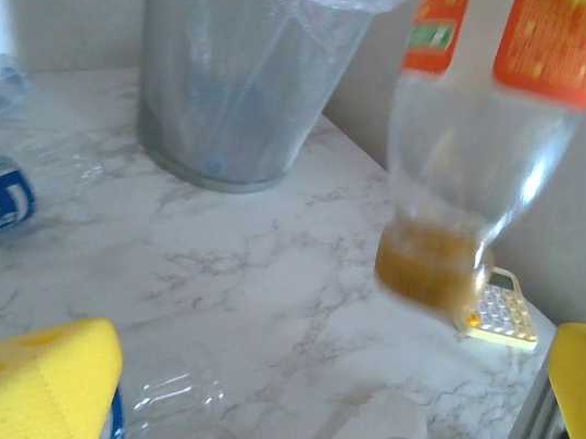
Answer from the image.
The gripper tips — how far from the orange label located at (546, 48) (cm)? Answer: Roughly 9.0 centimetres.
